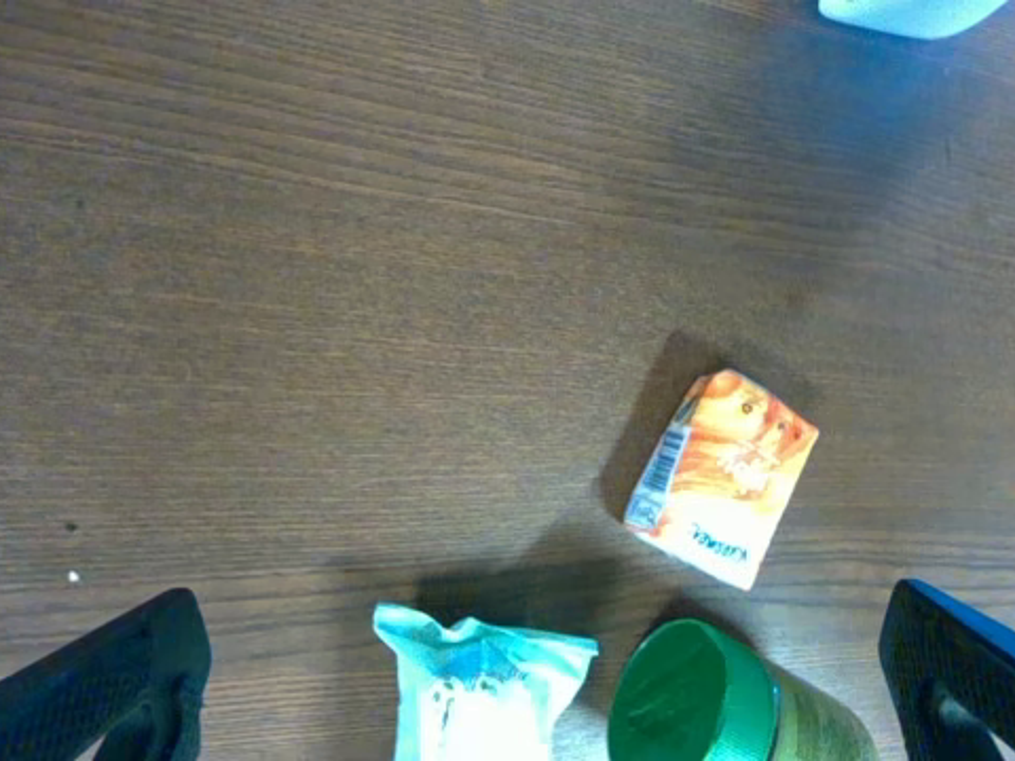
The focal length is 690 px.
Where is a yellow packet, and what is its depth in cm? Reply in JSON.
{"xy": [732, 451], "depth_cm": 27.4}
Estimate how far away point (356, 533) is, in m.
0.253
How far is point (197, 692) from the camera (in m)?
0.095
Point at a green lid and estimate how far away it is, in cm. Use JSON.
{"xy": [696, 700], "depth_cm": 24.2}
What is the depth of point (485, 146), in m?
0.269
